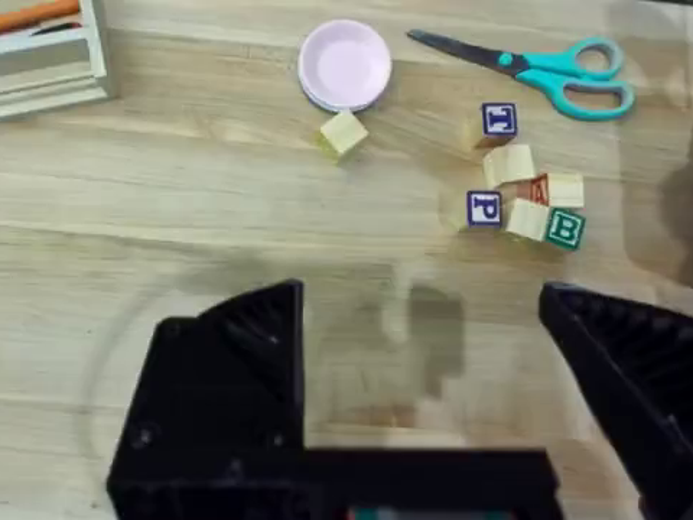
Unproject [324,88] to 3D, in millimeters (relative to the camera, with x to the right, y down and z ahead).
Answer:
(-20, -152, 468)

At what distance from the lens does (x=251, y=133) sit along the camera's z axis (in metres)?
0.460

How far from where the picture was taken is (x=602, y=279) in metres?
0.481

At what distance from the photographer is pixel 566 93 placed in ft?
1.660

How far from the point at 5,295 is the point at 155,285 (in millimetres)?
121

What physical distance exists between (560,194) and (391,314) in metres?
0.172

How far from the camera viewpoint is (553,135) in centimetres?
49.8

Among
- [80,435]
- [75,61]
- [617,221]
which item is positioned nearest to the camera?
[80,435]

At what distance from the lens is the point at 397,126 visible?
1.573ft

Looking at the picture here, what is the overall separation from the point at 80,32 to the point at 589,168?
1.492 ft

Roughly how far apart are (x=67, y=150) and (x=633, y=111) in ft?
1.683

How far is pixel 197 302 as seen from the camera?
1.409 ft

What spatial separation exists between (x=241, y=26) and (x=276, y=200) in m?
0.166

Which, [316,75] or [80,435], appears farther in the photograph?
[316,75]

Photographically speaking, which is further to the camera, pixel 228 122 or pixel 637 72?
pixel 637 72

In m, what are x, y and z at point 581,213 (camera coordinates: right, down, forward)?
(0.208, -0.042, 0.489)

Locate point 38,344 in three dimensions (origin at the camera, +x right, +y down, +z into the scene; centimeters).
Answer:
(-24.9, 6.8, 40.7)

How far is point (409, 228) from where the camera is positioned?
1.524 feet

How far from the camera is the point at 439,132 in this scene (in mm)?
484

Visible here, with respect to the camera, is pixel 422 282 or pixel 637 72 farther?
pixel 637 72

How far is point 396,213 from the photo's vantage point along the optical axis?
0.466 meters

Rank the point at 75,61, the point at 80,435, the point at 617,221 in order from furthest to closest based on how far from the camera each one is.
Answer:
the point at 617,221 > the point at 75,61 > the point at 80,435

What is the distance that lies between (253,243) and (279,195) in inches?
1.88
